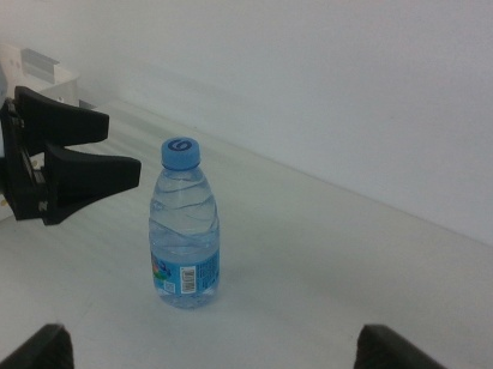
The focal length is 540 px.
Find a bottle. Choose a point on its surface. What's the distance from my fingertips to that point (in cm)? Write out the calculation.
Where the fingertips would meet: pixel (217, 359), depth ≈ 11.9 cm
Bottle: pixel (182, 203), depth ≈ 43.8 cm
Ahead = object depth − fingertip depth = 43.8 − 11.9 = 31.9 cm
Right of the fingertips ≈ -1.0 cm
Down from the fingertips ≈ -4.1 cm
Straight-line distance = √(ahead² + right² + down²) = √(31.9² + (-1.0)² + (-4.1)²) = 32.2 cm
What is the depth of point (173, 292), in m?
0.490
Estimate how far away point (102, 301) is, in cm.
53.0
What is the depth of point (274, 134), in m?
0.713
